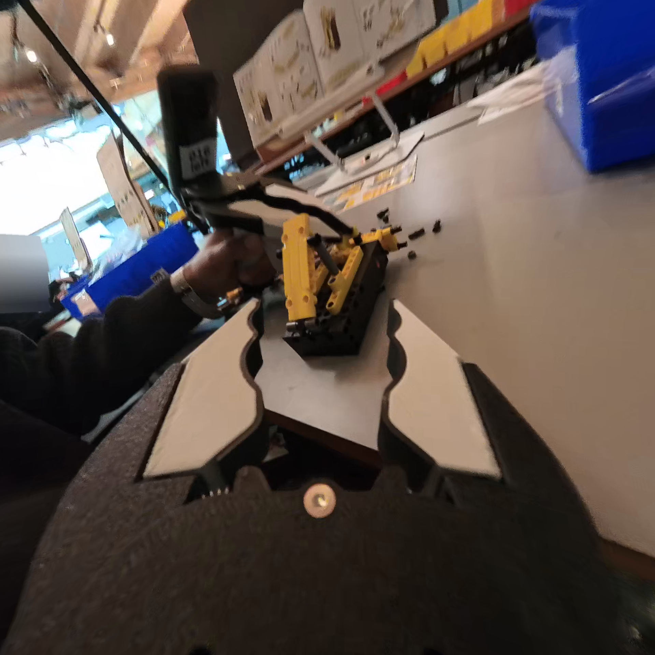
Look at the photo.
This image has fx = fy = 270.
Give the depth of the sticker sheet located at (375, 184) relative to the camera. Use centimetres. A rough figure will do. Say it as you would aloud.
Forty-eight centimetres
What is the depth value of the model located at (329, 283)? Use centimetres. A rough figure will do. Say it as you would aloud.
Twenty centimetres
Between point (78, 460) and the sticker sheet located at (375, 184), how far is it? Use centimetres. A rough figure will do. Say it as you would aloud.
Fifty-two centimetres
Which sits closer to the camera, point (5, 411) or point (284, 119), in this frame?
Point (5, 411)
Range to point (134, 105)? Use centimetres. A rough figure will do. Say it as you would aloud.
Four hundred ninety-nine centimetres
From the camera's point of view, is point (496, 164) or point (78, 460) farther away?
Point (496, 164)
Estimate how far from the lens point (538, 42) is. Use centimetres. A rough figure will do. Say it as you would aloud.
Thirty-two centimetres
